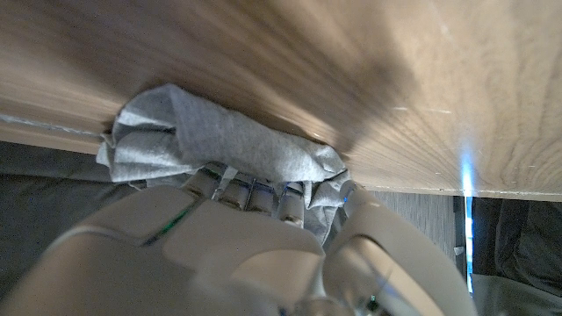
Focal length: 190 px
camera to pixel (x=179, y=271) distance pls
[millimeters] roughly 54 mm
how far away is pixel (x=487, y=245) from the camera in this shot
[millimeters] roughly 1237 mm
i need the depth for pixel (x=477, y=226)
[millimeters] roughly 1326 mm
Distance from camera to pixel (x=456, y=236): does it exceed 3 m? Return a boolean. false
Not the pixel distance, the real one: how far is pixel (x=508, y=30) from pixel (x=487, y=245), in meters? roughly 1.819 m
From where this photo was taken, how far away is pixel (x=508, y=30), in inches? roughly 1.9 in
